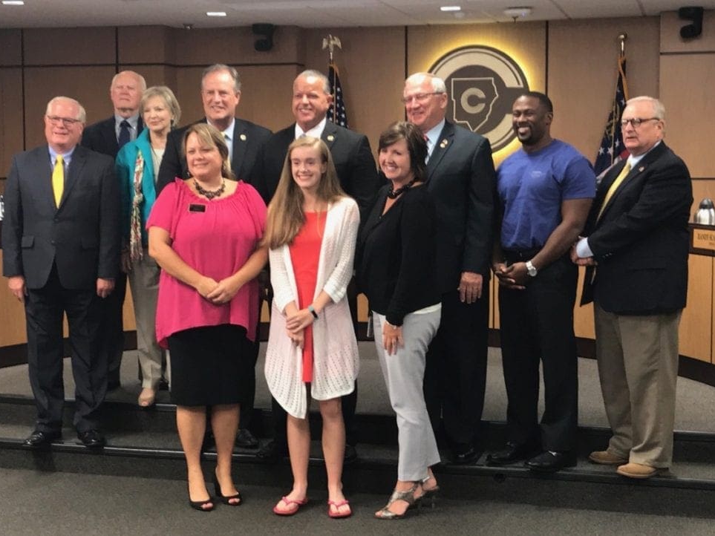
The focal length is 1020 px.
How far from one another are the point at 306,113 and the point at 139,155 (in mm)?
1009

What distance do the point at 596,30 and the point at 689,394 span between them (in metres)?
3.76

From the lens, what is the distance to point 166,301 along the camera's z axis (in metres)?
4.13

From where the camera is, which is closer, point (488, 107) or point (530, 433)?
point (530, 433)

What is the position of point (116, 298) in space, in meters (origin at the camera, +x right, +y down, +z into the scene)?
(-1.19, 0.15, 5.03)

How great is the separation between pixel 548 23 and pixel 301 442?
17.9 ft

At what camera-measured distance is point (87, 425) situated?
476cm

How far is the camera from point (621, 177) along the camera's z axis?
4.25 m

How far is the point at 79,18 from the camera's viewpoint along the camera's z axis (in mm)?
8350

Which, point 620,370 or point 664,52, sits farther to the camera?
point 664,52

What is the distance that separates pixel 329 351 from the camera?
4.08 metres

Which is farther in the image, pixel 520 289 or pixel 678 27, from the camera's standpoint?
pixel 678 27

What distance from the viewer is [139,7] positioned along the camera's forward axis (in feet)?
25.4

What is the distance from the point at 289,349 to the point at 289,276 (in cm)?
29

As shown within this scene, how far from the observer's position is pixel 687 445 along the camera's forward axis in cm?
456

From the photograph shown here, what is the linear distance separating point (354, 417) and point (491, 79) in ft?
15.6

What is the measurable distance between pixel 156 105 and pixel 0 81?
4.85 m

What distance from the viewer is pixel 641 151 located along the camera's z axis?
13.6 feet

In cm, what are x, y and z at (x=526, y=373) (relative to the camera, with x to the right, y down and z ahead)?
(72, 45, 434)

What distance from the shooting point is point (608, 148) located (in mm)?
8266

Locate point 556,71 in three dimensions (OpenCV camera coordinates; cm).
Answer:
(166, -164, 851)
